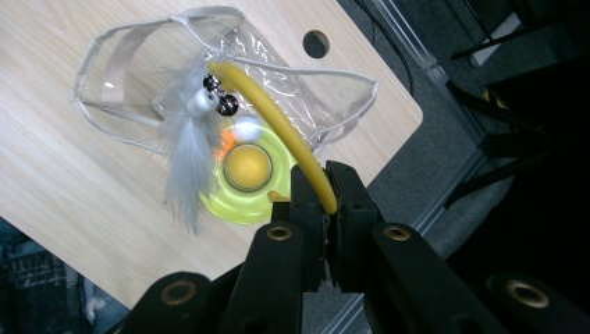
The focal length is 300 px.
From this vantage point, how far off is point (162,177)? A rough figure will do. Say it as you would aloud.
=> forty-six centimetres
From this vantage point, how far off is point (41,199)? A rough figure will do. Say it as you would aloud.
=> forty-two centimetres
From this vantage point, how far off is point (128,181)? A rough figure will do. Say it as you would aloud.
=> forty-five centimetres
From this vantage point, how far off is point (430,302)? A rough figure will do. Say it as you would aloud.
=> five centimetres
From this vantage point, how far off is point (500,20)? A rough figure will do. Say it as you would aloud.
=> one hundred forty-three centimetres
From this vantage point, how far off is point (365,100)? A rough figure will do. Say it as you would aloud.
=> thirty-four centimetres
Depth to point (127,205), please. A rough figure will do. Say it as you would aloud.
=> forty-five centimetres
